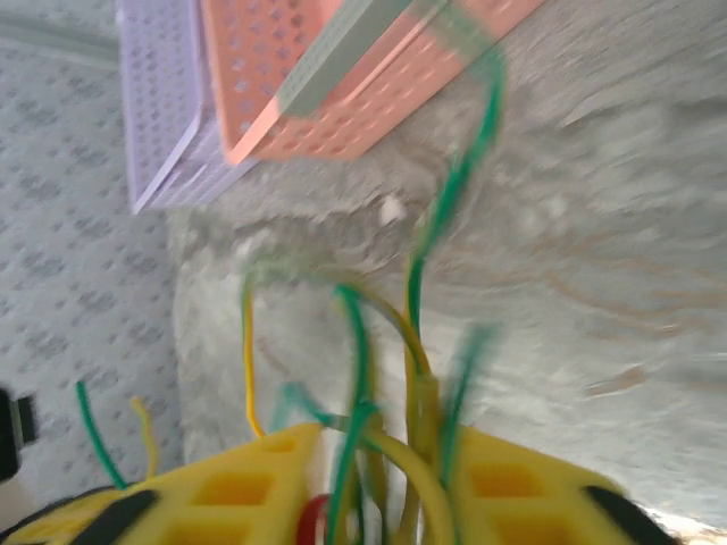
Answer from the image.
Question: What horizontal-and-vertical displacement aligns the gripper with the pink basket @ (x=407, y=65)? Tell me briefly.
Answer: Adjust 0.018 meters to the right and 0.072 meters up.

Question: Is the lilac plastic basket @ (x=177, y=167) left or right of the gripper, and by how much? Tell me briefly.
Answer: Approximately 0.147 meters to the left.

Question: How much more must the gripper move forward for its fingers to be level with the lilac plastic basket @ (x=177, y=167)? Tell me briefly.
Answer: 0.281 meters from the fingertips.

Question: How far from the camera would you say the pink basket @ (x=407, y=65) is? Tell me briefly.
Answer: It's 0.192 meters away.

